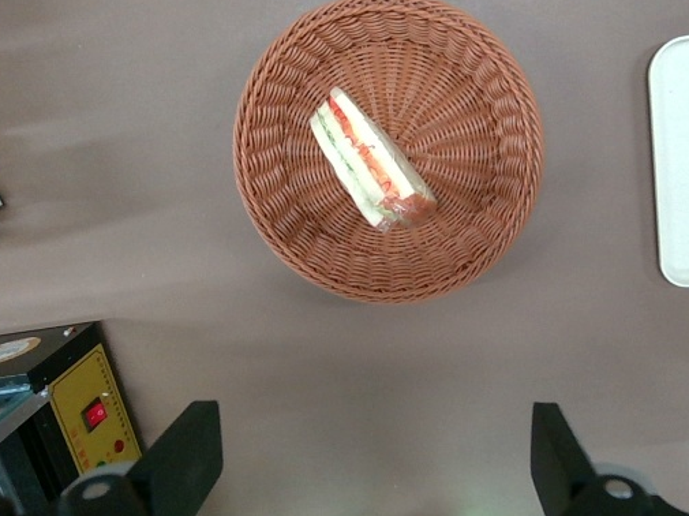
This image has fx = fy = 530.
- Per the end effector's camera, does it need to go up or down to point at the basket located at (435, 79)?
- Up.
- Compared with the jaws, is the basket located at (435, 79) on the left or the right?
- Right.
- How far in the gripper's pointing direction does the basket located at (435, 79) lie beyond the fingertips?
- 38.7 centimeters.
